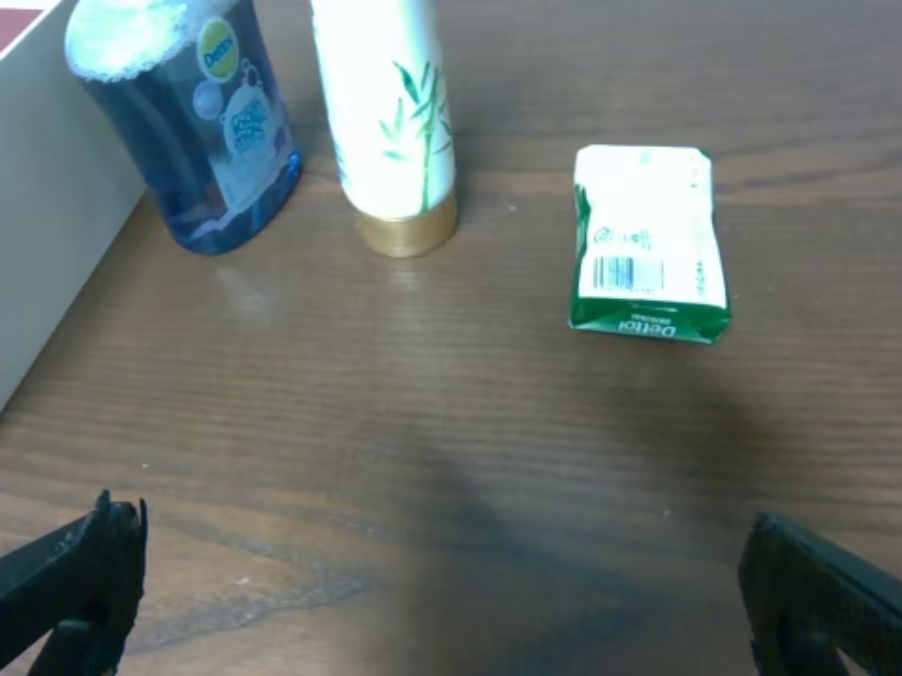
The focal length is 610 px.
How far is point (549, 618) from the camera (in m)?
0.18
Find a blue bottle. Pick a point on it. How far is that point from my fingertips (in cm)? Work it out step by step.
Where the fingertips would meet: at (438, 559), depth ≈ 9.5 cm
Blue bottle: at (168, 59), depth ≈ 21.5 cm
Forward = object depth − fingertip depth = 21.5 − 9.5 = 12.0 cm
Right of the fingertips ≈ -9.6 cm
Down from the fingertips ≈ -13.3 cm
Distance = √(forward² + right² + down²) = √(12.0² + (-9.6)² + (-13.3)²) = 20.3 cm
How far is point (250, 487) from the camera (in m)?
0.22
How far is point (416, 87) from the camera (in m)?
0.21
